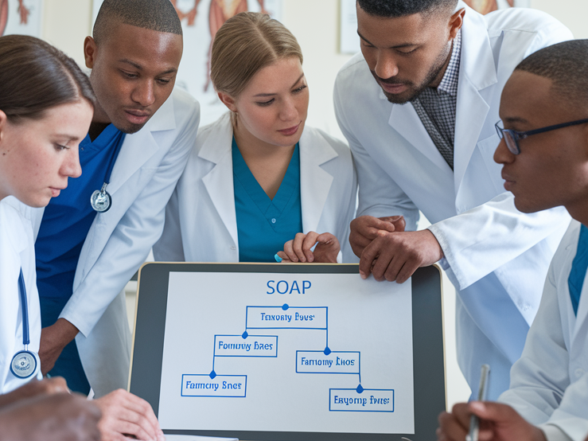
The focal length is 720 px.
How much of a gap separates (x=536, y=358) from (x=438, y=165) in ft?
2.22

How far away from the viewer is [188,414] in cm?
145

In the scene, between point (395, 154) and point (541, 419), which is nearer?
point (541, 419)

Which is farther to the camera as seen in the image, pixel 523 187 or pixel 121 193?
pixel 121 193

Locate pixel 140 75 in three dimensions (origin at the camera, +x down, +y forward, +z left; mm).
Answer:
(-390, 1906, 413)

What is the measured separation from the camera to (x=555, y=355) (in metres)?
1.42

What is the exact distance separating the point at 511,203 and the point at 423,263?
1.20 ft

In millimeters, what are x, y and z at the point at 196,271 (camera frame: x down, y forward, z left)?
(113, 1594, 217)

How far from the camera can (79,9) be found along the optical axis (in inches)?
121

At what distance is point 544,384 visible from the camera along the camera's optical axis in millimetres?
1400

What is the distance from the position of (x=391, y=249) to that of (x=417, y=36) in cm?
54

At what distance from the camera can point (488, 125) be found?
1874 millimetres

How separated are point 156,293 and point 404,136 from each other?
2.71 ft

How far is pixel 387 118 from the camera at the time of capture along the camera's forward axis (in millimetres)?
2000

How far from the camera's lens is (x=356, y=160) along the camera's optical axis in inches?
84.7

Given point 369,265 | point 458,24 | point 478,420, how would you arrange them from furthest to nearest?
point 458,24 > point 369,265 > point 478,420

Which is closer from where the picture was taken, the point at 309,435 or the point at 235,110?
the point at 309,435

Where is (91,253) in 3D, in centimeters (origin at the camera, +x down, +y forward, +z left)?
(9, 185, 53)

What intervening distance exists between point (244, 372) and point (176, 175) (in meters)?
0.74

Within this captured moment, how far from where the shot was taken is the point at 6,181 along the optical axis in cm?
145

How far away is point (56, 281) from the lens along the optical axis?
191cm

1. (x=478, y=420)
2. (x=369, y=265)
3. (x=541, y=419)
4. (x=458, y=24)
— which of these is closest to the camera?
(x=478, y=420)

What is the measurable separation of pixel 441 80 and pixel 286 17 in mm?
1345
